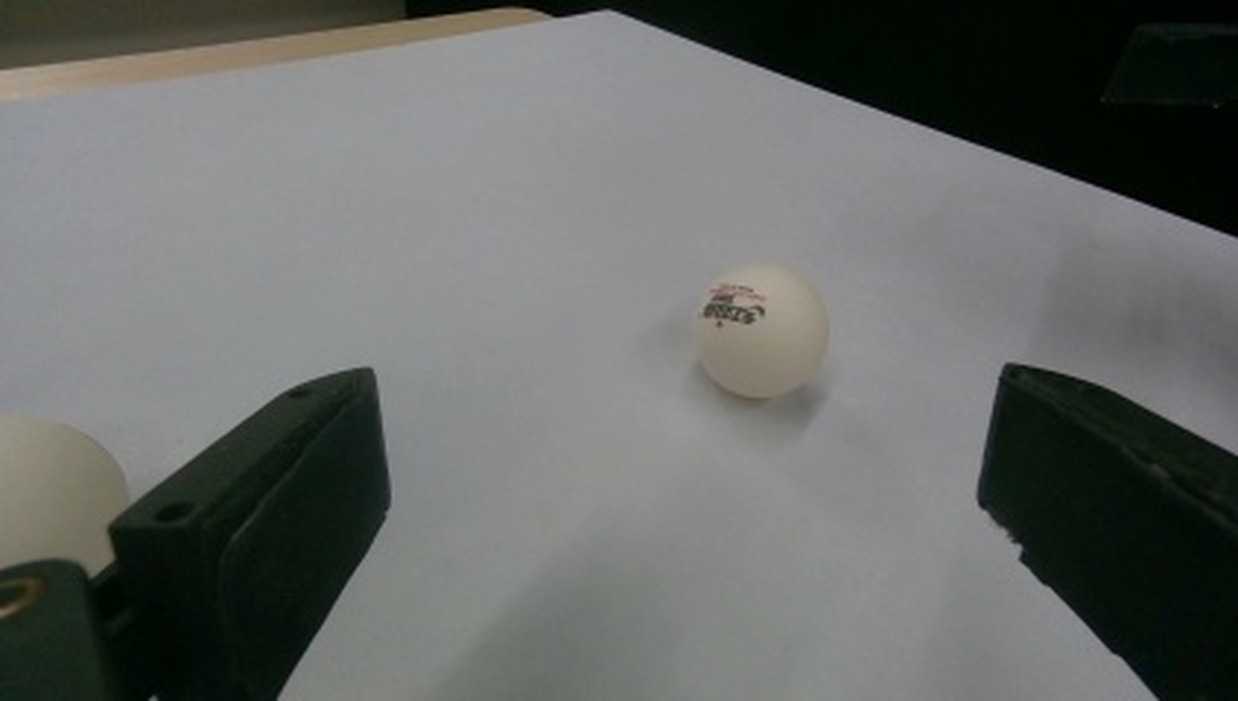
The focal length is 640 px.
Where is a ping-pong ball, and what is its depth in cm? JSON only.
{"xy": [763, 319], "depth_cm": 17.3}
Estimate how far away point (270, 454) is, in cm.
6.2
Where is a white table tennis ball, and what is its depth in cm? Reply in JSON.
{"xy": [62, 477], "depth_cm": 11.4}
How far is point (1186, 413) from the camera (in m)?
0.223
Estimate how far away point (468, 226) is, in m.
0.250
